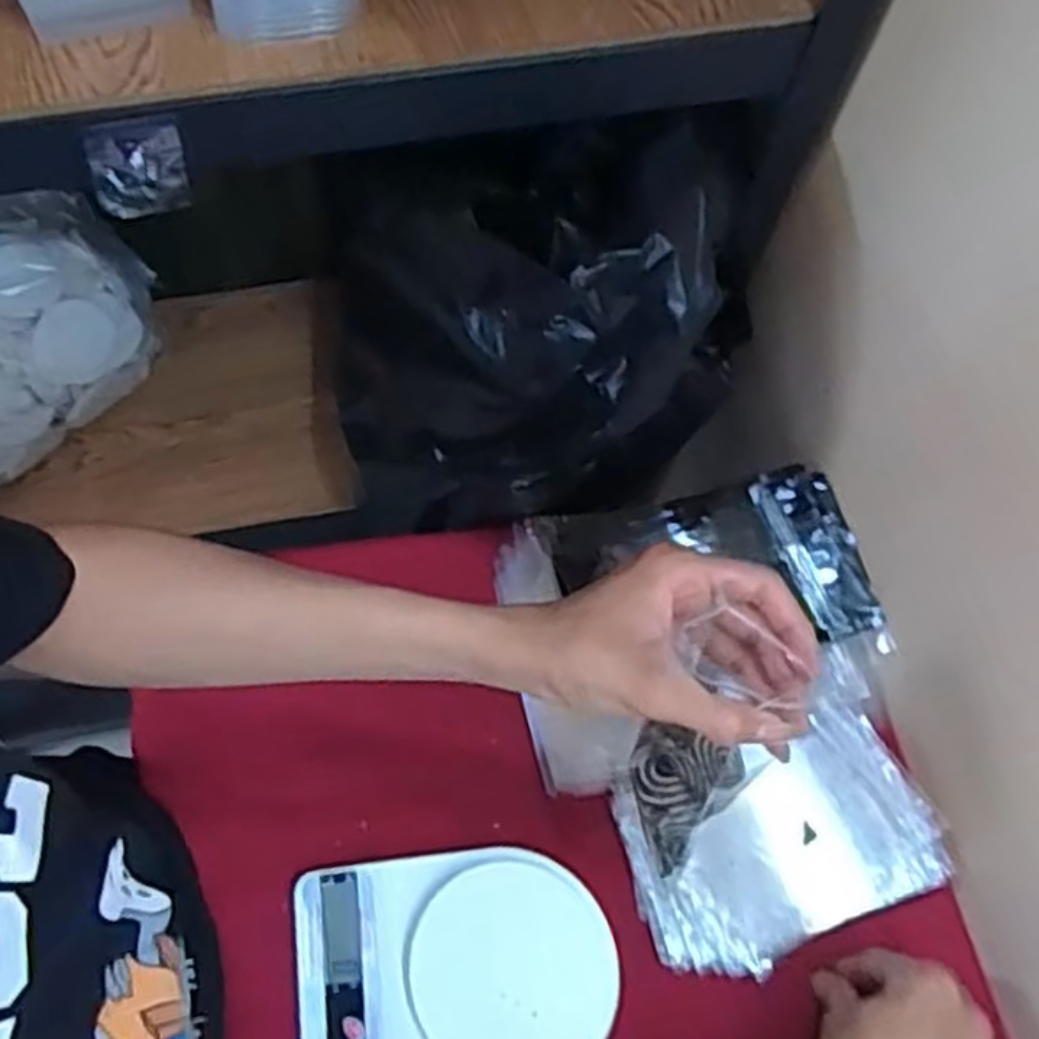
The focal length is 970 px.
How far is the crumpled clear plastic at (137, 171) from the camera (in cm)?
53.3
